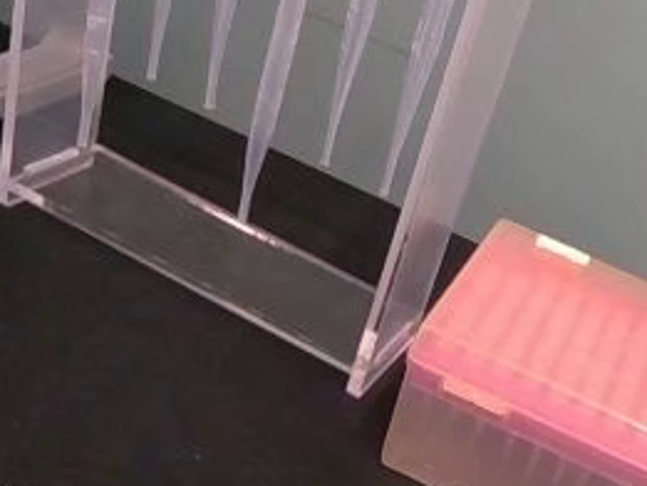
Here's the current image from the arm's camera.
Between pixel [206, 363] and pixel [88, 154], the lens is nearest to pixel [206, 363].
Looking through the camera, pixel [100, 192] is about 38.0 cm away.
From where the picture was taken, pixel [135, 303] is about 34.1 cm away.
